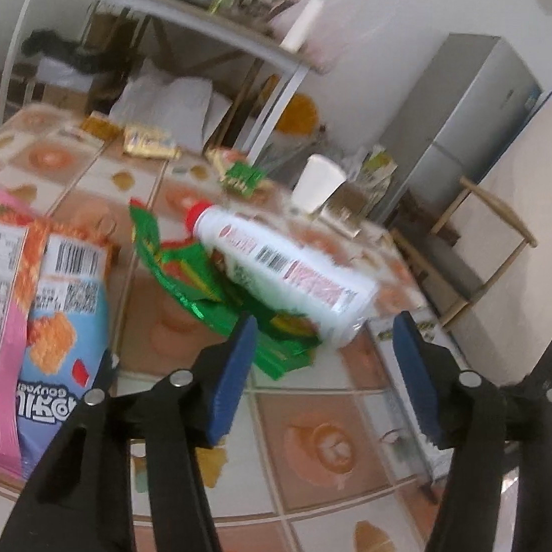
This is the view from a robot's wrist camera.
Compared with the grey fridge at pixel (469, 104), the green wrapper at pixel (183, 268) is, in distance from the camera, closer.
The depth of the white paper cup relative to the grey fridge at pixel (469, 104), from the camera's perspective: closer.
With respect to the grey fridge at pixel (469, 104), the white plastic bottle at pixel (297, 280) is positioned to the left in the frame.
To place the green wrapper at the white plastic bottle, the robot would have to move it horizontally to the right in the image.
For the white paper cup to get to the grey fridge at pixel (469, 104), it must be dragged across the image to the right.
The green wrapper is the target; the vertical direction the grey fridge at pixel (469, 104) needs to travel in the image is down.
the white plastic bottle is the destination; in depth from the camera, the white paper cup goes closer
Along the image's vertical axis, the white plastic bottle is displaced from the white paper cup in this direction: down.
